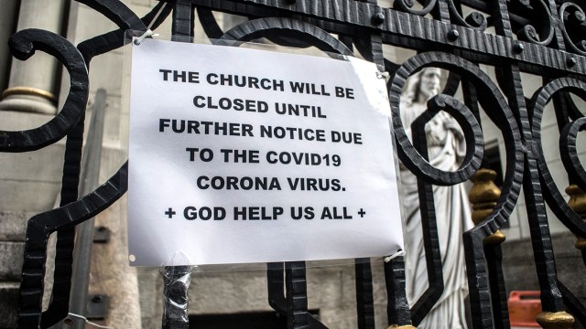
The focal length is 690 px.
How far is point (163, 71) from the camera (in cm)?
63.0
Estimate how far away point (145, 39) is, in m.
0.632
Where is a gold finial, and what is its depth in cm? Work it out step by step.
Location: (485, 200)
Endpoints: (481, 168), (492, 244)
Size in the image = √((492 − 481)² + (244 − 168)²) = 77 px
Physical size ≈ 9.5 cm
Distance from the camera = focal length × physical size / size in the image = 690 × 9.5 / 77 = 85.1 cm
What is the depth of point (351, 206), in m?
0.658
